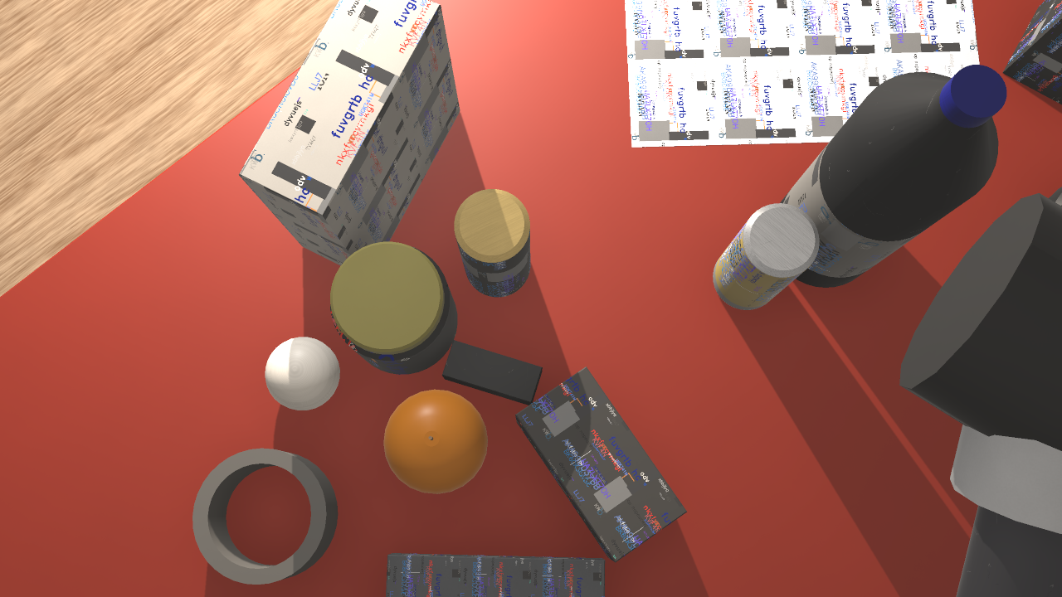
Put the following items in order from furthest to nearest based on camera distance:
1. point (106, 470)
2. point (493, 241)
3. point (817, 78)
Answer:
point (817, 78), point (106, 470), point (493, 241)

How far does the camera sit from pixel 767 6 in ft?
3.002

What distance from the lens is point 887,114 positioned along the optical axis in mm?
627

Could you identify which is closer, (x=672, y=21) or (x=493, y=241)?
(x=493, y=241)

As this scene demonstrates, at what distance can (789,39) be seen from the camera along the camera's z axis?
90.9cm

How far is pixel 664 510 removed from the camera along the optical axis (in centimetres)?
76.0

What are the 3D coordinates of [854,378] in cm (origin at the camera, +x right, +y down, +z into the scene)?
(25.9, 6.4, 85.5)

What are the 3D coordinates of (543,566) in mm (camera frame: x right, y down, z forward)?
(9, 200, 798)

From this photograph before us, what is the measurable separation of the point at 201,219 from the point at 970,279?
0.612 m

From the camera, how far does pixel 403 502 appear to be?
837mm

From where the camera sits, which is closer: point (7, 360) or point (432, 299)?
point (432, 299)

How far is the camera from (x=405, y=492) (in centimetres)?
83.8

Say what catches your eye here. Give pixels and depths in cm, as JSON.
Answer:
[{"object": "can", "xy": [494, 241], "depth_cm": 73.8}]

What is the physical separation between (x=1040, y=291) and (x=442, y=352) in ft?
1.604

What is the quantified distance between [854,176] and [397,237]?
0.379 meters

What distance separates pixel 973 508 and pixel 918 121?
372 millimetres

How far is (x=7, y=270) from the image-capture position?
1.546m

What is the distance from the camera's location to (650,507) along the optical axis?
0.761 metres
